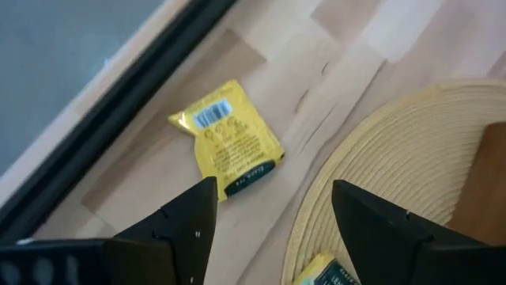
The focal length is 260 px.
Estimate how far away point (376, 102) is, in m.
0.215
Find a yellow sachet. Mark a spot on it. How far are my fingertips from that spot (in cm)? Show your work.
Where the fingertips would meet: at (279, 189), depth ≈ 11.0 cm
Yellow sachet: at (230, 138), depth ≈ 19.1 cm
Forward = object depth - fingertip depth = 19.1 - 11.0 = 8.1 cm
Right of the fingertips ≈ -2.9 cm
Down from the fingertips ≈ -2.4 cm
Straight-line distance = sqrt(forward^2 + right^2 + down^2) = sqrt(8.1^2 + (-2.9)^2 + (-2.4)^2) = 8.9 cm
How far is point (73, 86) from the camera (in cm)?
18.7
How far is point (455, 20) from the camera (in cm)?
23.2
